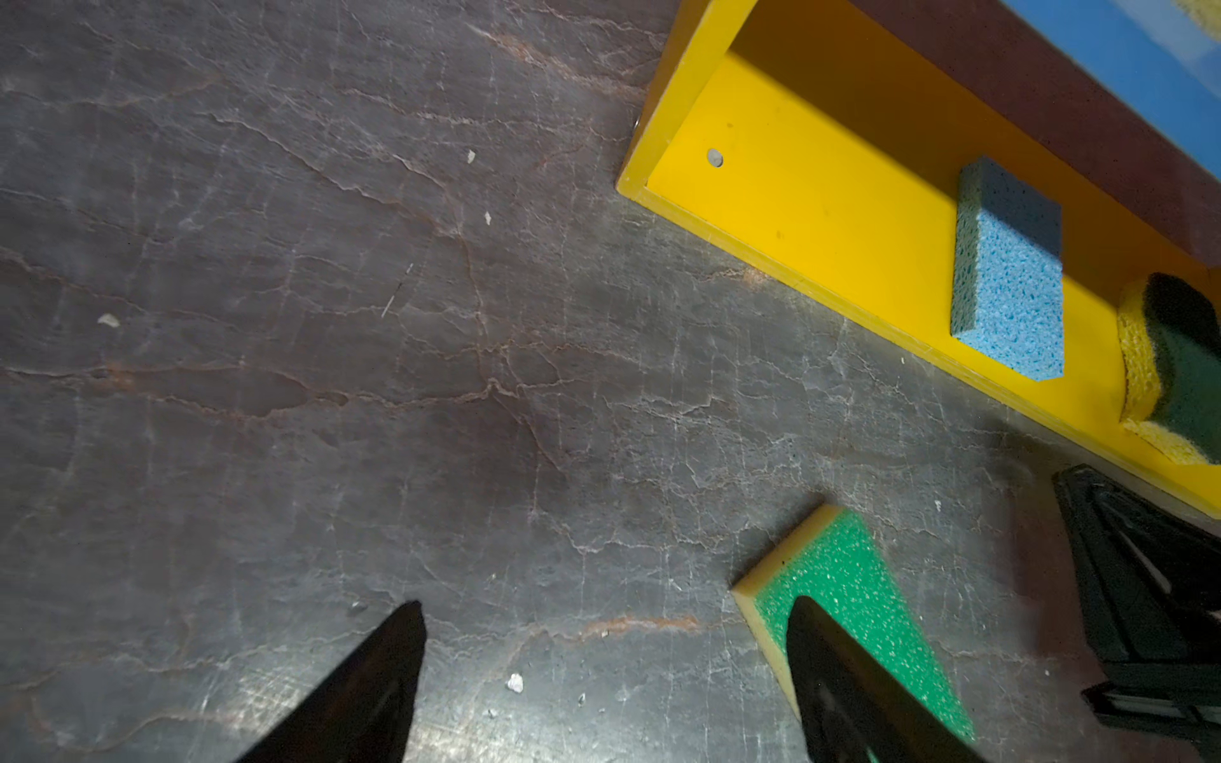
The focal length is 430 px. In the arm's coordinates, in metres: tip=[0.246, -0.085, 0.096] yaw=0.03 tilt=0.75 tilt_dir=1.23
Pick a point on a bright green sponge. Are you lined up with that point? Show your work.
Bright green sponge: at (853, 589)
Spot straight below the gripper: (539, 556)
Gap right in the image ≈ 0.141 m
Gap up in the image ≈ -0.017 m
Image right, in the arm's axes = (cos(yaw), sin(yaw)) = (cos(0.03), sin(0.03)) = (1.000, 0.030)
Image up, in the arm's axes = (-sin(yaw), cos(yaw)) = (-0.030, 1.000)
Move = gap right × image right + gap up × image up = 0.141 × (1.000, 0.030) + (-0.017) × (-0.030, 1.000) = (0.142, -0.013) m
Goal = tip + move = (0.246, -0.085) + (0.142, -0.013) = (0.388, -0.098) m
Length of the move = √(0.142² + (-0.013)²) = 0.143 m
Lined up (within 0.02 m)? 0.143 ≥ 0.02, so no
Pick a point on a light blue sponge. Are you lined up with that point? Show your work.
Light blue sponge: at (1006, 278)
Spot straight below the gripper: (539, 556)
Gap right in the image ≈ 0.274 m
Gap up in the image ≈ 0.140 m
Image right, in the arm's axes = (cos(yaw), sin(yaw)) = (cos(0.03), sin(0.03)) = (1.000, 0.030)
Image up, in the arm's axes = (-sin(yaw), cos(yaw)) = (-0.030, 1.000)
Move = gap right × image right + gap up × image up = 0.274 × (1.000, 0.030) + 0.140 × (-0.030, 1.000) = (0.270, 0.148) m
Goal = tip + move = (0.246, -0.085) + (0.270, 0.148) = (0.516, 0.063) m
Length of the move = √(0.270² + 0.148²) = 0.308 m
Lined up (within 0.02 m)? 0.308 ≥ 0.02, so no
